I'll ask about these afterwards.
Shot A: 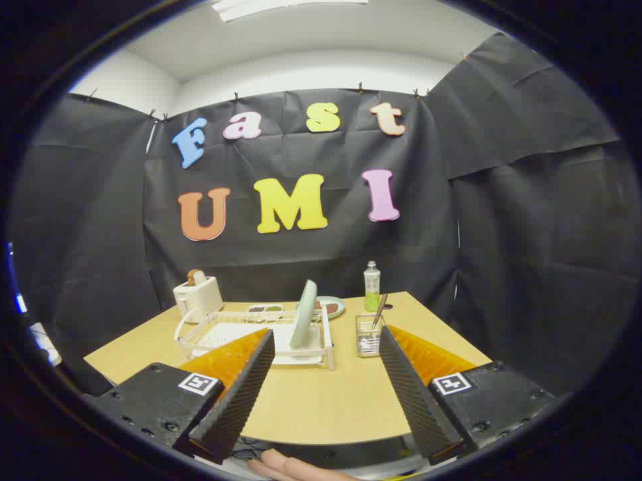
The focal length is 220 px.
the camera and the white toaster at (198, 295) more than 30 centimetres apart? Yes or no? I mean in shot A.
yes
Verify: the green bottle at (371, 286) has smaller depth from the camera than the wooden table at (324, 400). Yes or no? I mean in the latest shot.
no
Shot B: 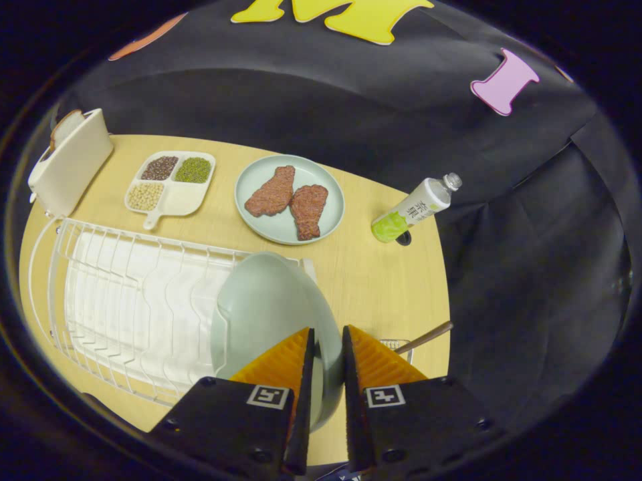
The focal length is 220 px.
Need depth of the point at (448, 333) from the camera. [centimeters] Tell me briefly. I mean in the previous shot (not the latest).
Estimated at 47.4 centimetres.
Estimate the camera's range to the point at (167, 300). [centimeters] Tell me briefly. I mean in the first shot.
The depth is 97.5 centimetres.
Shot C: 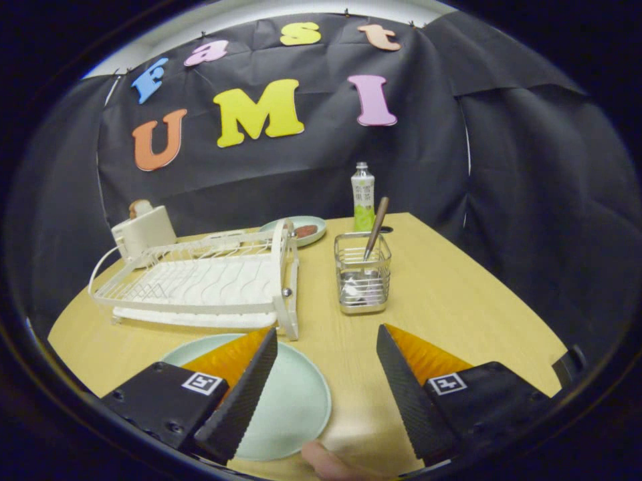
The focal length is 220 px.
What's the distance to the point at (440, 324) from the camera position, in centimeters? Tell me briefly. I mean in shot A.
54.0 centimetres or so.
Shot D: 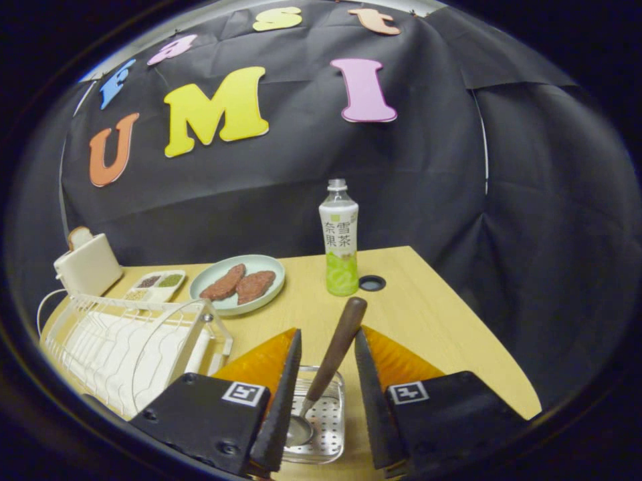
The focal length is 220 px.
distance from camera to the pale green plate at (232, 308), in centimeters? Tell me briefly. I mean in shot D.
Around 30.7 centimetres.
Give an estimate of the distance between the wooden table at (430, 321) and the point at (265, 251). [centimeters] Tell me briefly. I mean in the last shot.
Best guess: 49.9 centimetres.
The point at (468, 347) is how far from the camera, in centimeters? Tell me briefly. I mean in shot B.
Approximately 62.2 centimetres.
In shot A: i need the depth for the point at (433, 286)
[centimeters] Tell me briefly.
The depth is 101.3 centimetres.
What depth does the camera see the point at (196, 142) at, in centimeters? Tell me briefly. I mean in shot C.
67.6 centimetres, roughly.
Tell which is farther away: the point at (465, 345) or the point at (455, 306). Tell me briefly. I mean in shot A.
That would be the point at (455, 306).
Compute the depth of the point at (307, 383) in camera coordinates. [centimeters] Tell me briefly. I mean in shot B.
Its depth is about 7.7 centimetres.
